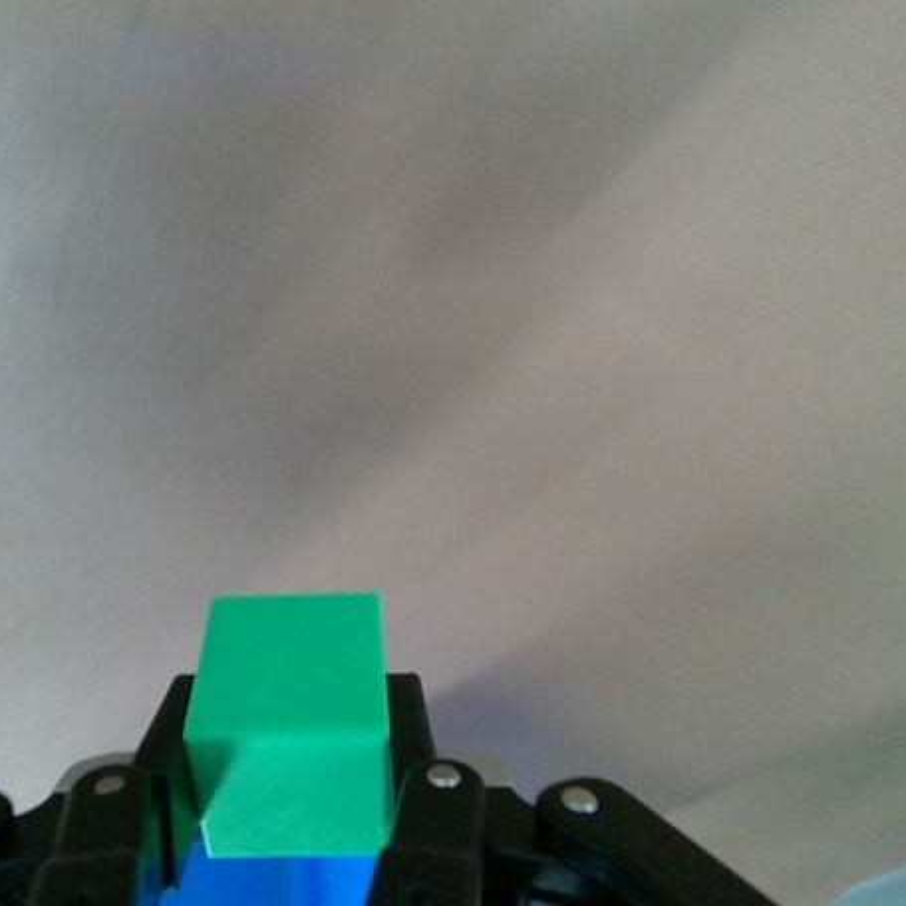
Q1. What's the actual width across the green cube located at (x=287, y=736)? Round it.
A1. 3 cm

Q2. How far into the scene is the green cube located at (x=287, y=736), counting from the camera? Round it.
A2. 13 cm

